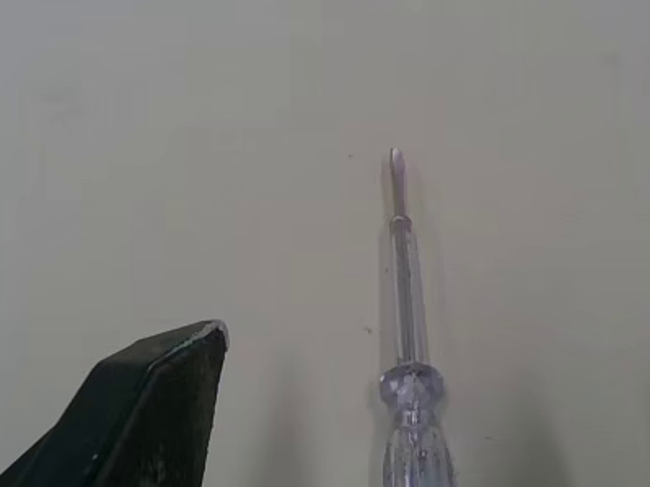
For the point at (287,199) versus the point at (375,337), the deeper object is the point at (287,199).
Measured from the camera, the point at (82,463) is 6.2 centimetres away.
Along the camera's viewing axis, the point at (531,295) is 14.1 centimetres out.
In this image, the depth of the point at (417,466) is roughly 12.2 centimetres.
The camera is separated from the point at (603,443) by 12.2 centimetres.
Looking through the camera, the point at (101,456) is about 6.3 centimetres away.
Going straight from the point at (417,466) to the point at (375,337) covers 2.9 centimetres.
